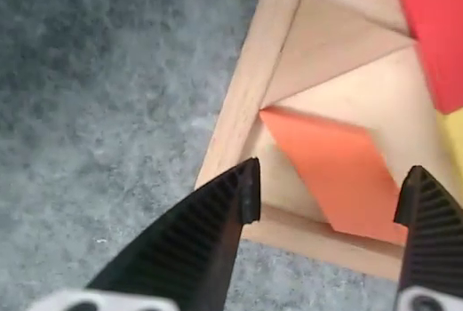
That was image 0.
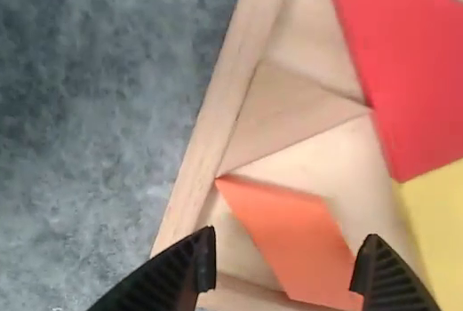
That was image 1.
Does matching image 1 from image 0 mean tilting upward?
yes

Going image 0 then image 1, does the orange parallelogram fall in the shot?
yes

